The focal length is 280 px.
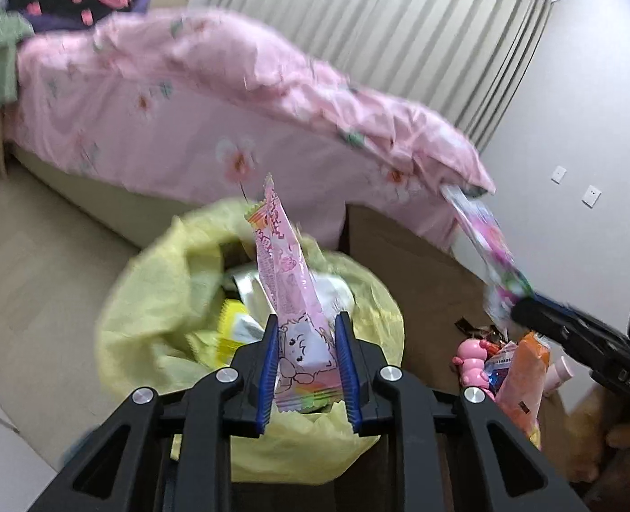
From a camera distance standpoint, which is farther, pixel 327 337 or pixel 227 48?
pixel 227 48

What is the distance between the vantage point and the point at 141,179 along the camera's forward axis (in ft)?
1.994

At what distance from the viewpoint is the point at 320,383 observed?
10.5 cm

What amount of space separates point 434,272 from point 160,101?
0.669 metres

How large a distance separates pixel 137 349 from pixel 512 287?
0.780ft

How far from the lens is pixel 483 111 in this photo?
173.9cm

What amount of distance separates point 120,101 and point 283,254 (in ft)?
2.372

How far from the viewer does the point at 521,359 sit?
194mm

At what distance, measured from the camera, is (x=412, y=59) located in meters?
1.675

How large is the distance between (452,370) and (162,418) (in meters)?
0.277

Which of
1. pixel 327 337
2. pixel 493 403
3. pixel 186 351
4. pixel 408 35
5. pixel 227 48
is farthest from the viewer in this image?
pixel 408 35

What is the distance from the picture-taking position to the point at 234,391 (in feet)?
0.234

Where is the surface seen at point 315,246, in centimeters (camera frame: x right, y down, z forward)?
(0.1, -1.1, 31.7)

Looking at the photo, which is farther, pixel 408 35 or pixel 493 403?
pixel 408 35

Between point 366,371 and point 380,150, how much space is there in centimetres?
48.4

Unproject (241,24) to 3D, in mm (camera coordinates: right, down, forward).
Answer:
(-146, -474, 405)

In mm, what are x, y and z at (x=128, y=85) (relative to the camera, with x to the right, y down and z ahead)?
(-457, -427, 474)

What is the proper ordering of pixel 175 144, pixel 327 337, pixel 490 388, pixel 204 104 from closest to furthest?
pixel 327 337
pixel 490 388
pixel 204 104
pixel 175 144

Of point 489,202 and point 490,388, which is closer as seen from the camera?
point 490,388

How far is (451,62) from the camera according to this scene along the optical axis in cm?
159.8

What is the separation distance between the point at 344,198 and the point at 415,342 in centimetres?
35.9

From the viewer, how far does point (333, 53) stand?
1.778m

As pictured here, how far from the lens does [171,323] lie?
17.5 cm
